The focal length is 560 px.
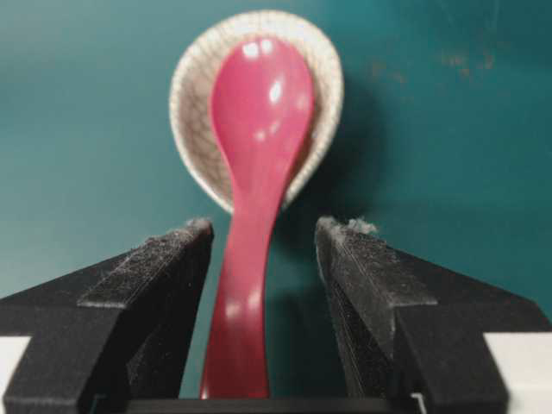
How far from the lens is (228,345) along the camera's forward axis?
0.500 ft

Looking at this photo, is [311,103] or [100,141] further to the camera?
[100,141]

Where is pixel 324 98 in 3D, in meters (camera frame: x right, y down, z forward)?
(0.018, -0.041, 0.198)

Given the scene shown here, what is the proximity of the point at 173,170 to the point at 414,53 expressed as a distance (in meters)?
0.109

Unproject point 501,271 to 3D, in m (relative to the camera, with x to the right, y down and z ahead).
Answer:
(0.072, 0.018, 0.177)

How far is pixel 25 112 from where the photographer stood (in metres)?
0.249

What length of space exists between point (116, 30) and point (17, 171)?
8.5cm

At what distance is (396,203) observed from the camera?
7.71 inches

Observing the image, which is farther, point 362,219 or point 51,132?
point 51,132

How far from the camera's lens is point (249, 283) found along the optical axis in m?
0.151

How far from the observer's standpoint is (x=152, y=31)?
0.264 meters

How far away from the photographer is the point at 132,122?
236 millimetres

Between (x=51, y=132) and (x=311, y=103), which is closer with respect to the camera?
(x=311, y=103)

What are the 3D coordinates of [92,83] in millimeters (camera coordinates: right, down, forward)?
(-81, -59, 252)

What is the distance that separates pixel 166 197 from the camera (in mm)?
213

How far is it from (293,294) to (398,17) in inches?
5.32

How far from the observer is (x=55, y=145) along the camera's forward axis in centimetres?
23.6

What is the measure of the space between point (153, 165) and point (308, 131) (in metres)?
0.066

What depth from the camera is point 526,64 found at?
0.718 feet

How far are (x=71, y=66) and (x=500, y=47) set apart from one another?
0.188 meters
